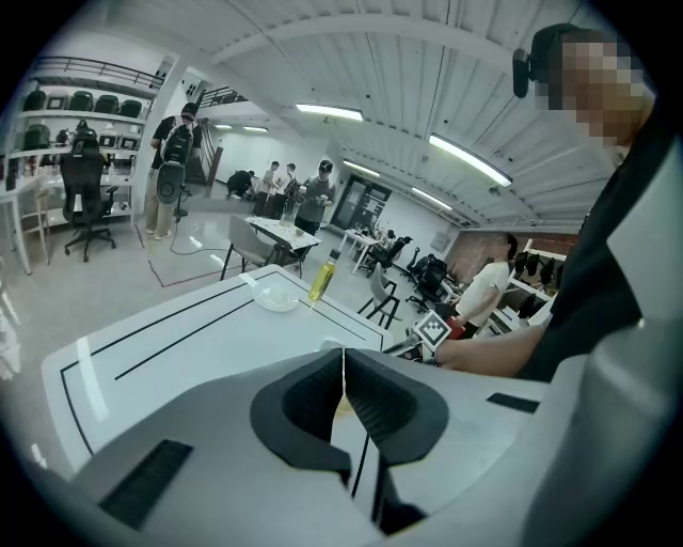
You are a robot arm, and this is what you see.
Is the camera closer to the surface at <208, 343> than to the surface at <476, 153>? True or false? True.
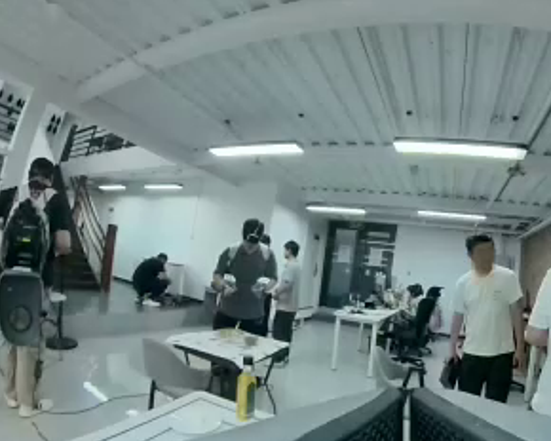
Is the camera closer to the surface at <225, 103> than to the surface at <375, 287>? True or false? True.
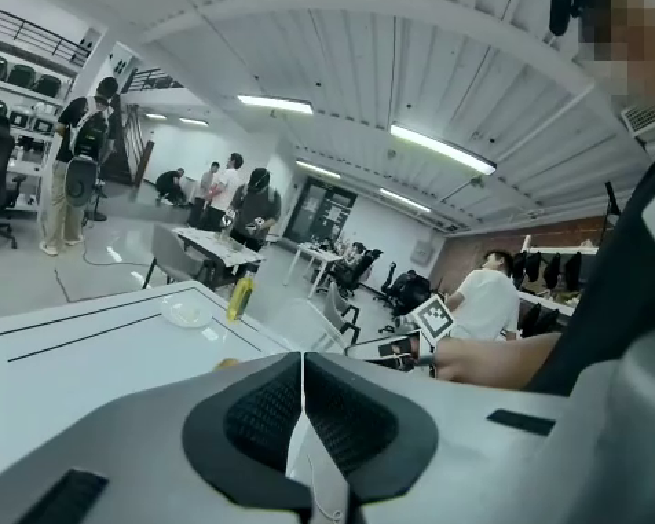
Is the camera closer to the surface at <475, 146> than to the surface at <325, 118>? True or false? True.
